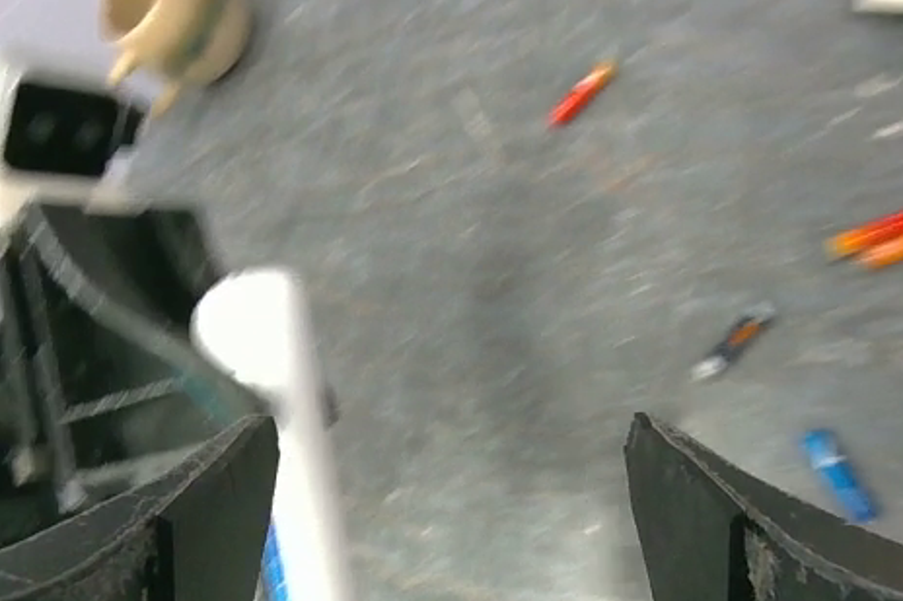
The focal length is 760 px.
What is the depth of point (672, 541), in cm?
12.0
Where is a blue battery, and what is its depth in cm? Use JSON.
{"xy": [820, 444], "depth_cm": 32.3}
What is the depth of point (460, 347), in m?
0.447
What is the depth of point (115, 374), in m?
0.259
